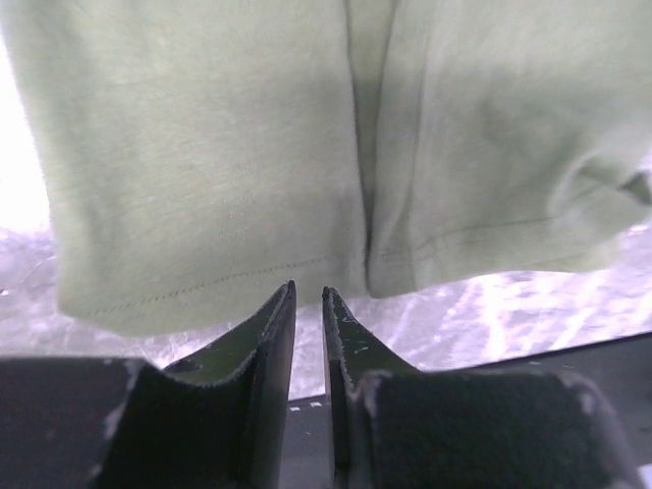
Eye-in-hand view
The camera sees the surface at (115, 301) at a depth of 14.7 centimetres.
Looking through the camera, the surface at (65, 277) is about 13.8 centimetres away.
The depth of the surface at (612, 211) is 16.6 centimetres.
The camera sees the surface at (289, 373) at a depth of 12.8 centimetres.
The distance between the lens and the surface at (326, 314) is 11.4 centimetres.
In this image, the depth of the surface at (496, 334) is roughly 21.9 centimetres.
The distance from the camera to the surface at (82, 255) is 13.8 centimetres.
Measured in 3D, the distance from the surface at (326, 314) to the surface at (82, 255) is 9.0 centimetres.
